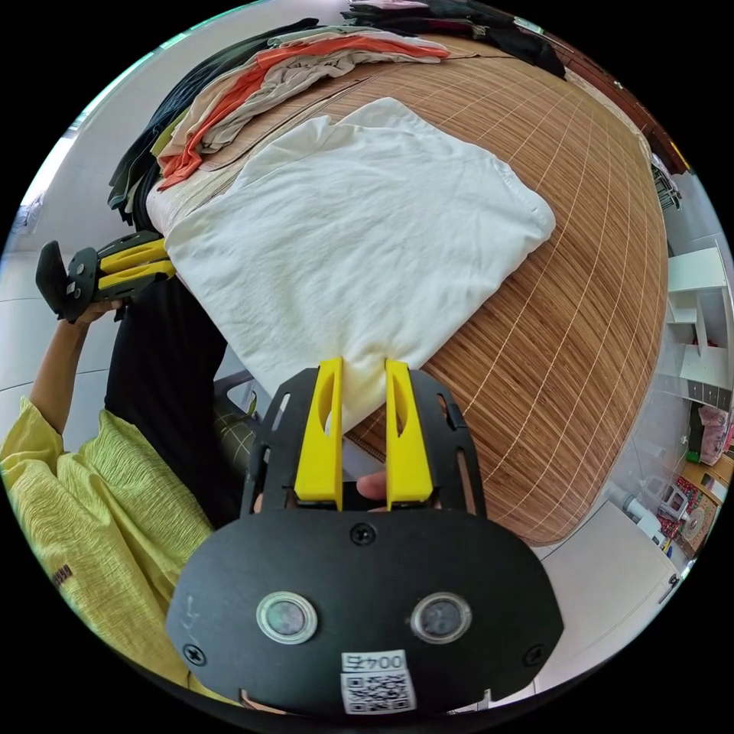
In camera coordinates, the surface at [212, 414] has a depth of 352 mm.
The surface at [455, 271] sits 202 mm from the camera.
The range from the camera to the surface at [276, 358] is 198 mm.
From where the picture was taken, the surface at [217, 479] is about 290 mm away.
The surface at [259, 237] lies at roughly 193 mm from the camera.
